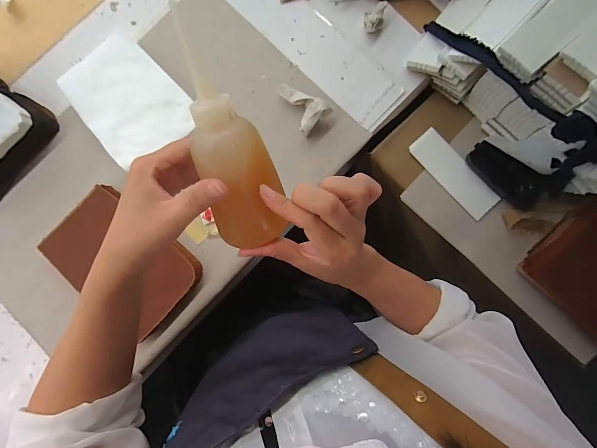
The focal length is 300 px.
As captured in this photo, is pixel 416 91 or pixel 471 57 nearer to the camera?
pixel 471 57

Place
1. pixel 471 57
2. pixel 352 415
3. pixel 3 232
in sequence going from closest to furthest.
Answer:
1. pixel 352 415
2. pixel 471 57
3. pixel 3 232

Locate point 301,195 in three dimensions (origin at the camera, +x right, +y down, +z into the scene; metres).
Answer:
(0.003, -0.021, 0.226)

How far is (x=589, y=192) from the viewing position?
0.418 metres

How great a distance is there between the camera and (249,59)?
0.463m

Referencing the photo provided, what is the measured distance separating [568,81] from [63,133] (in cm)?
69.7

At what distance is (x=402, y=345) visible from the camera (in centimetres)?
34.3

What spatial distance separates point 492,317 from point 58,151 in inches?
25.52

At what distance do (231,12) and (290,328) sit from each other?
18.77 inches

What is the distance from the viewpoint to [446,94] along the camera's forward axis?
0.471 meters

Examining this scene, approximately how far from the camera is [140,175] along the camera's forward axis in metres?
0.231

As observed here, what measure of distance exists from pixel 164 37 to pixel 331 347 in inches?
19.62

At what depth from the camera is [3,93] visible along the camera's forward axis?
1.342 feet

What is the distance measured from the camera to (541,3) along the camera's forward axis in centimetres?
39.6

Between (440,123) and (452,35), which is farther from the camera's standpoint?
(440,123)

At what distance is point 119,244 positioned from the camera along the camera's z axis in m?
0.240

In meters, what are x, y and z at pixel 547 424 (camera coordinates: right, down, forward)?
(0.180, 0.145, 0.216)

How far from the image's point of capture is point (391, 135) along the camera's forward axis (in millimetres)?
476

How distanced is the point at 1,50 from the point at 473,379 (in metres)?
0.766

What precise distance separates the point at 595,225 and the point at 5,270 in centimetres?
89.1

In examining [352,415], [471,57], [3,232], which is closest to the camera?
[352,415]

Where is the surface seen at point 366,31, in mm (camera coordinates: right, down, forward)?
(106, -297, 460)

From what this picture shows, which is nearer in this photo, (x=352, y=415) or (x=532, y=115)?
(x=352, y=415)
